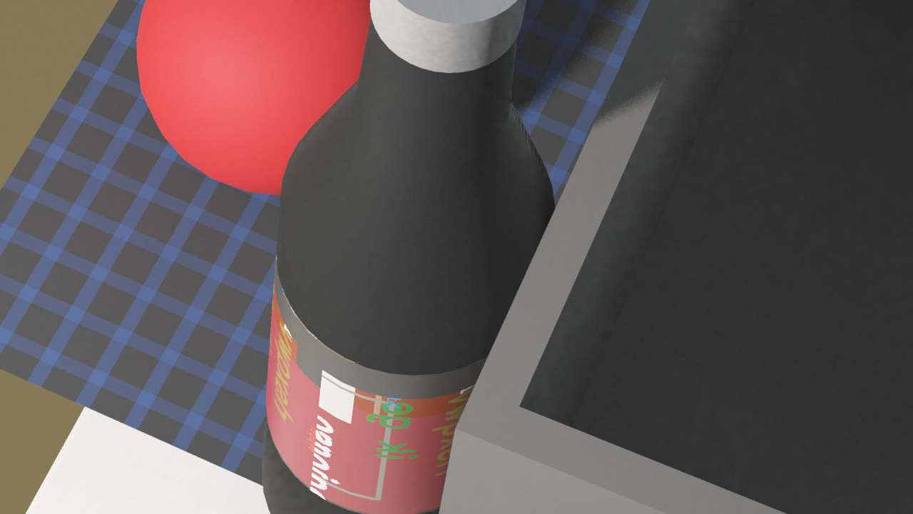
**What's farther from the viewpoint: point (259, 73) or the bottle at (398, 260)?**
point (259, 73)

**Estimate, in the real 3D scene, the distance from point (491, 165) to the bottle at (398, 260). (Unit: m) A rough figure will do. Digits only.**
0.03

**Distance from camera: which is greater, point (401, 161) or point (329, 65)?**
point (329, 65)

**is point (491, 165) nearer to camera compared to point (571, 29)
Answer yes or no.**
Yes.

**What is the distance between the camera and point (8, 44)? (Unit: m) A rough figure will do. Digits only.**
1.81

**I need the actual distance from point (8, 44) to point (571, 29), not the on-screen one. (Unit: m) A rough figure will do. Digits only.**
1.01

